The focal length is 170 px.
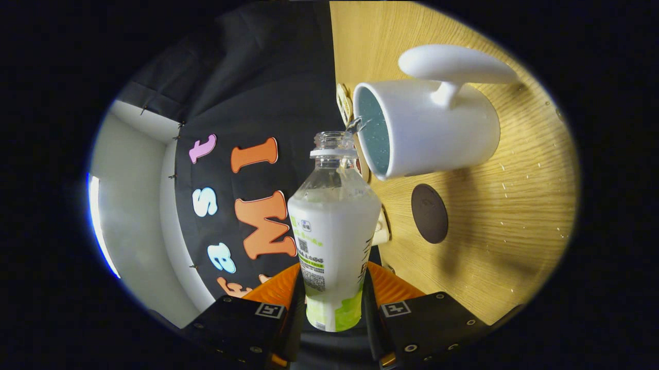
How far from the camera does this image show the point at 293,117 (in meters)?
0.782

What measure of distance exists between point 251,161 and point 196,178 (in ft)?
1.567

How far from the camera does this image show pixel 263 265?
711 mm

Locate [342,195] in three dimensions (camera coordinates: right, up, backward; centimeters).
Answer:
(0.4, -0.2, -8.6)

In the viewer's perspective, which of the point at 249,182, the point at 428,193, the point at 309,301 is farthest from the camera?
the point at 249,182

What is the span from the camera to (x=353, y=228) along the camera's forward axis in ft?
0.278

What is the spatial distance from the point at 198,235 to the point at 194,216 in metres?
0.140

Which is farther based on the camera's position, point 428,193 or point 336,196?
point 428,193

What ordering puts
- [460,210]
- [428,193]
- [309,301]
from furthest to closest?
1. [428,193]
2. [460,210]
3. [309,301]

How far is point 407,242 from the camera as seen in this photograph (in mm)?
309

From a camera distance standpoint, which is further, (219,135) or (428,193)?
(219,135)

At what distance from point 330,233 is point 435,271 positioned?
22.6 cm

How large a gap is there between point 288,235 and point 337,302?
65.5 cm

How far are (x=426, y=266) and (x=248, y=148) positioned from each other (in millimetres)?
915

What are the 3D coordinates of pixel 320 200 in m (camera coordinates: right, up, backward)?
(-0.007, -0.005, -0.084)

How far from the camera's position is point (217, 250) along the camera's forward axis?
2.482 ft

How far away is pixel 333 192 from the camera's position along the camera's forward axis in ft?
0.286

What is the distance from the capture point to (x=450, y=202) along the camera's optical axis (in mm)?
158

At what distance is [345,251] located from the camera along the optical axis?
8.8 cm

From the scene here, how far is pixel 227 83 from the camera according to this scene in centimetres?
76.4

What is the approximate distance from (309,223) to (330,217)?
1.2 cm

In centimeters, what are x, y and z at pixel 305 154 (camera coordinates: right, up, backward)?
(-13.2, 19.2, -74.8)

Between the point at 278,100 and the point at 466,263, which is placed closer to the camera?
the point at 466,263
